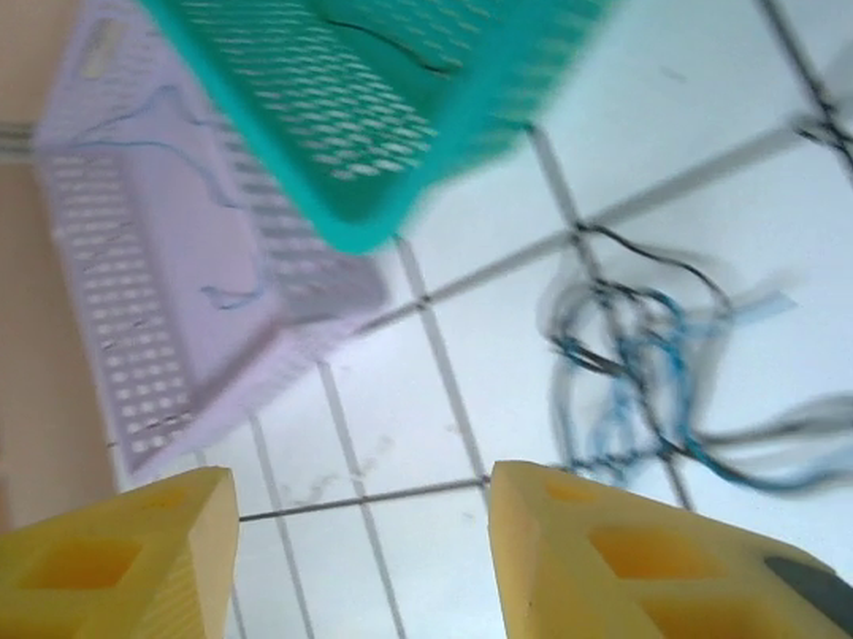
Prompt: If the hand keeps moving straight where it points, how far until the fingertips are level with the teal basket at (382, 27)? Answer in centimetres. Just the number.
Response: 31.1

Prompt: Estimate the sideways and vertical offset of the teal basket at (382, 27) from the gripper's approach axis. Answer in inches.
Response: right: 0.6 and up: 1.4

